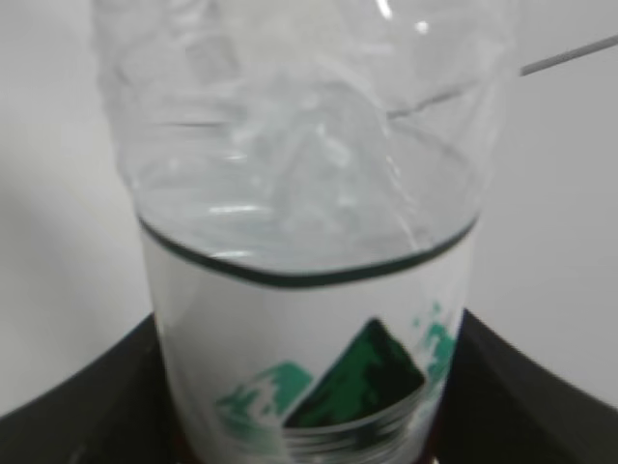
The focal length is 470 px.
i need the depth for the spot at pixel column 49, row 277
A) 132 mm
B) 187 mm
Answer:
B) 187 mm
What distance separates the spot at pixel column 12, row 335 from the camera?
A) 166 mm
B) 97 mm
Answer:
A) 166 mm
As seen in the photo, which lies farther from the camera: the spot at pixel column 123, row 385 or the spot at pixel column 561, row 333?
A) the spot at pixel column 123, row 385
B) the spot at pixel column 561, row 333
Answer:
B) the spot at pixel column 561, row 333
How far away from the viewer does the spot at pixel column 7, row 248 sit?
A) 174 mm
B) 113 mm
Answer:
A) 174 mm
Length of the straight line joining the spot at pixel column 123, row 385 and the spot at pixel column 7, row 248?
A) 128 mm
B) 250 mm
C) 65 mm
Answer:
A) 128 mm
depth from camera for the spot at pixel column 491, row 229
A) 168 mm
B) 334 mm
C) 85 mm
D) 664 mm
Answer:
B) 334 mm
